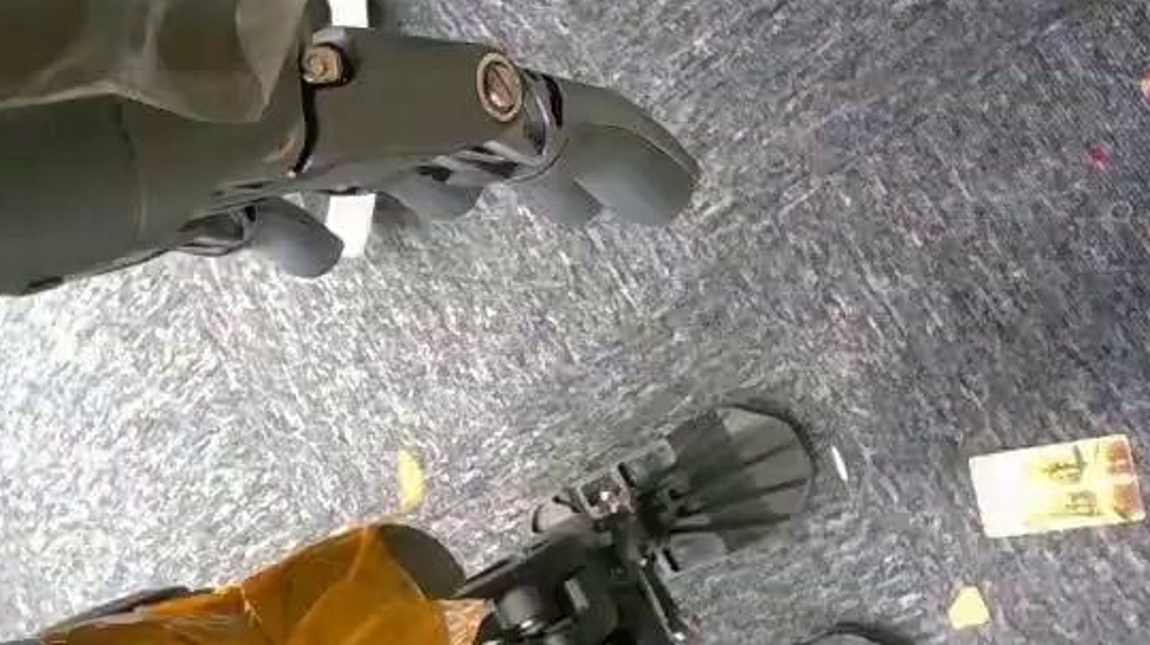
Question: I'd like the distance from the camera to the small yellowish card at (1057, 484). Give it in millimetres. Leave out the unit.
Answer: 620

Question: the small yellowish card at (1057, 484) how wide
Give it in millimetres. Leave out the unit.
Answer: 61

